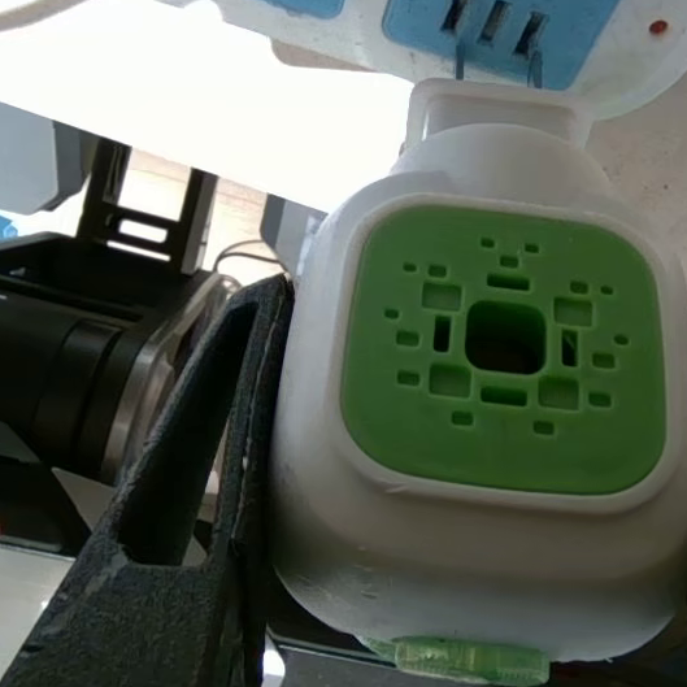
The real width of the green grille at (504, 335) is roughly 3.8cm.
